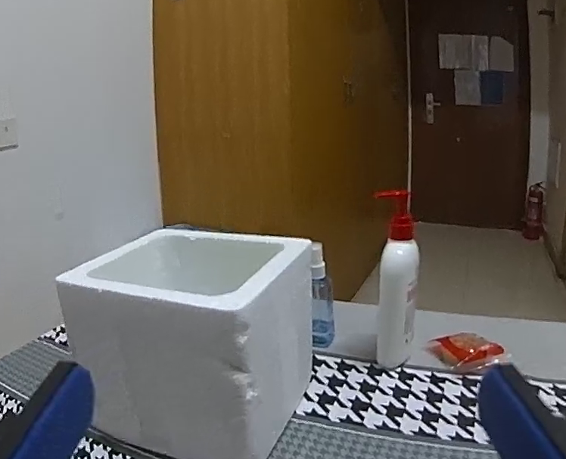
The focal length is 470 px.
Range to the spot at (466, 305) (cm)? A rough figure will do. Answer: Looking through the camera, the spot at (466, 305) is about 235 cm away.
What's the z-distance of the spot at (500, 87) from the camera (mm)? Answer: The spot at (500, 87) sits 3446 mm from the camera.
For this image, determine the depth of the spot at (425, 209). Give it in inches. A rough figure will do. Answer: Seen from the camera, the spot at (425, 209) lies at a depth of 157 in.
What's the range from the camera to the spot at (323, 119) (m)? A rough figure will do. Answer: Along the camera's viewing axis, the spot at (323, 119) is 1.88 m out.
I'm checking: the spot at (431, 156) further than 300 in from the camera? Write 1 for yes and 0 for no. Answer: 0
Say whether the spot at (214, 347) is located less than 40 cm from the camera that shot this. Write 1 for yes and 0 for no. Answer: 1
